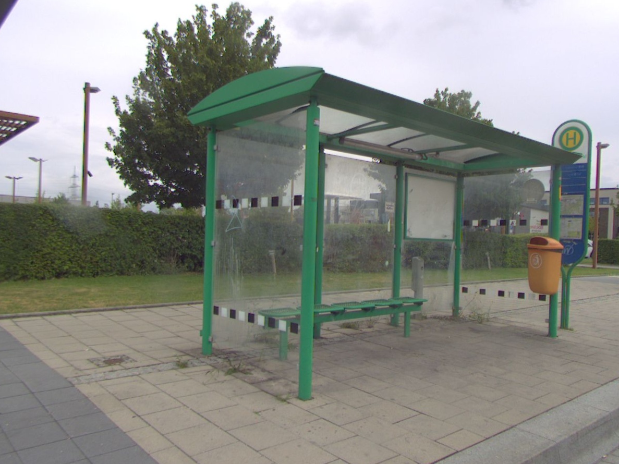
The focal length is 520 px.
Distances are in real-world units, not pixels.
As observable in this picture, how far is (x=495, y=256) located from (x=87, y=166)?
15.7 m

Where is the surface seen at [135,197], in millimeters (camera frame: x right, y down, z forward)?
(-4503, -844, 13310)

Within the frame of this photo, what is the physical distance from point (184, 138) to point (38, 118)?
5.98 m

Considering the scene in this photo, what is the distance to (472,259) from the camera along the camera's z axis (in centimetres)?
1924

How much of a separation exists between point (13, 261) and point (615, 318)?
10661 mm

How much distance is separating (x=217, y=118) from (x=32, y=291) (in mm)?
5002

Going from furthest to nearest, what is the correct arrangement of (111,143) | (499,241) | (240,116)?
1. (499,241)
2. (111,143)
3. (240,116)

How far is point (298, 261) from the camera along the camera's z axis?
47.0 feet

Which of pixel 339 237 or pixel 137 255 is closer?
pixel 137 255

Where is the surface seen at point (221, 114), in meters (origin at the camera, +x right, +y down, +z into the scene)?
(-0.84, -1.07, 4.95)

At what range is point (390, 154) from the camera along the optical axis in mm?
6938

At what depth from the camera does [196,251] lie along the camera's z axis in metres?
12.2

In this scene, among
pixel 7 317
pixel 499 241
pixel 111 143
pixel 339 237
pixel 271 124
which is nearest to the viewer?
pixel 271 124

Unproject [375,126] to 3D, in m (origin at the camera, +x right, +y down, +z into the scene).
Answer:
(0.70, -1.07, 5.52)

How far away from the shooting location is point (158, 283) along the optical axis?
968cm

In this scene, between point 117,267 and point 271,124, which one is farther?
point 117,267

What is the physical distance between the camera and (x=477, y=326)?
7272mm

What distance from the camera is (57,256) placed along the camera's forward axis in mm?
10053

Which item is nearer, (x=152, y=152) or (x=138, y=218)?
(x=138, y=218)

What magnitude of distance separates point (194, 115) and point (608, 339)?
591 centimetres

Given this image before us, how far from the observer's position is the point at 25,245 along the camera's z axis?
9810 mm

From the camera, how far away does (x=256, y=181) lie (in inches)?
501

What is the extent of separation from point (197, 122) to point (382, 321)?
373cm
